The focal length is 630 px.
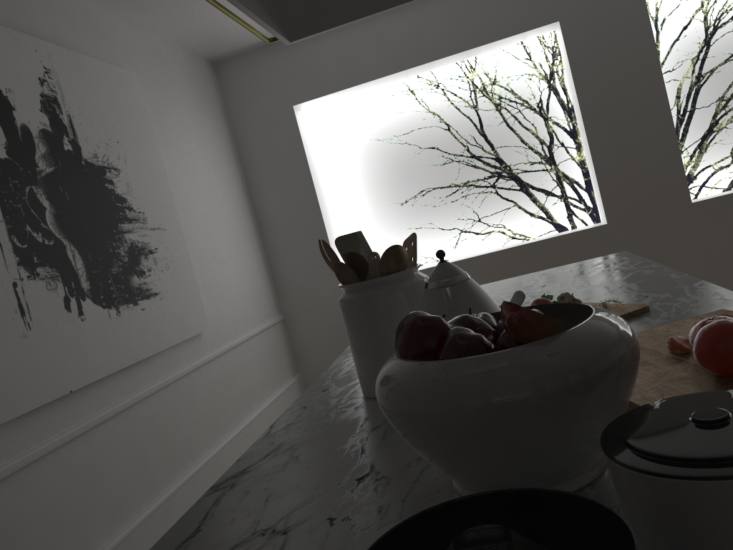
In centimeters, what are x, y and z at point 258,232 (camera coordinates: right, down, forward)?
(-74, -29, 430)

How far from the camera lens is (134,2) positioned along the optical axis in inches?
121

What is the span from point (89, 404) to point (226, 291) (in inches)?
54.4

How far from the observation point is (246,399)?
3530mm

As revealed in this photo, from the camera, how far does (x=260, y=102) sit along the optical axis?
423 centimetres

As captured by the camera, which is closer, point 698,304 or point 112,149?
point 698,304

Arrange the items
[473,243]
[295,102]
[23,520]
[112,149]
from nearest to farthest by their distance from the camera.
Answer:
1. [23,520]
2. [112,149]
3. [295,102]
4. [473,243]

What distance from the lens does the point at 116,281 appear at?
2.56 metres

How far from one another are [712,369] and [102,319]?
2204mm

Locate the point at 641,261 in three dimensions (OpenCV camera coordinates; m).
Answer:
(0.81, -0.04, 1.87)

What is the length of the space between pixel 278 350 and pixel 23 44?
2341mm

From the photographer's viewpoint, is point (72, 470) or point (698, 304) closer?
point (698, 304)

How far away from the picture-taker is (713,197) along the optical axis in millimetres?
3797

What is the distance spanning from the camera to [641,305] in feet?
4.12

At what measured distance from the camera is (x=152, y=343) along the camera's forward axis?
270 centimetres

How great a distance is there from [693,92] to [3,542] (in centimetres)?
434

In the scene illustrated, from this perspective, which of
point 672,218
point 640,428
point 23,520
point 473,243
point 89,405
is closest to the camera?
point 640,428

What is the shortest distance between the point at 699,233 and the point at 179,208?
3.02 meters

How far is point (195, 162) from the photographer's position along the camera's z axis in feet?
11.9

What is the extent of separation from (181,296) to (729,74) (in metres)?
3.63

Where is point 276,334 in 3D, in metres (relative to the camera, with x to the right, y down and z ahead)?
(-0.59, 0.39, 4.18)

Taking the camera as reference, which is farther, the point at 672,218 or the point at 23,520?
the point at 672,218

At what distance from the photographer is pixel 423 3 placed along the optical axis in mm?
3963
